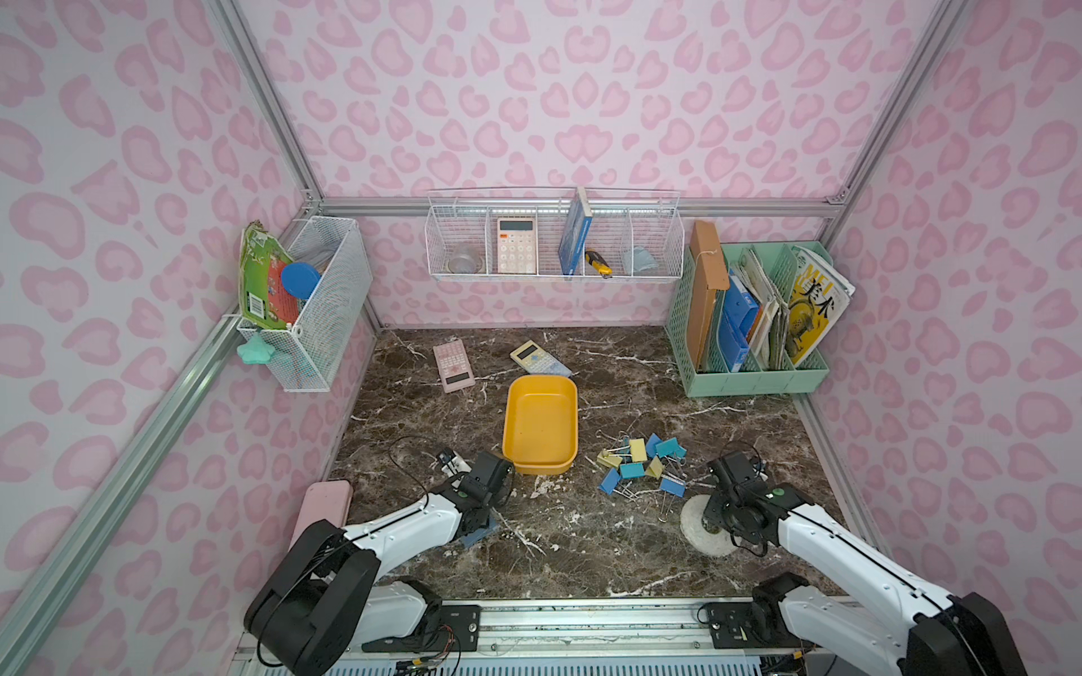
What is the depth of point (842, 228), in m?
1.00
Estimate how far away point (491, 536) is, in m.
0.86
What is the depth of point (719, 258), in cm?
88.8
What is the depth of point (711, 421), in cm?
102.4
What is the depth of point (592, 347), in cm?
118.4
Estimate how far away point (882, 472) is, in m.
0.90
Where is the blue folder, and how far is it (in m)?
(739, 311), 0.984 m
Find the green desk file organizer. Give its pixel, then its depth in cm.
(744, 319), 97.5 cm
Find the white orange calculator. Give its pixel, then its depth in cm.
(516, 249), 96.3 cm
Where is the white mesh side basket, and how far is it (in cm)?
(338, 249), 83.7 cm
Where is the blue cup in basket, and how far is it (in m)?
(638, 259), 1.034 m
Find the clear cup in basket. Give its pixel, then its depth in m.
(459, 264), 0.980 m
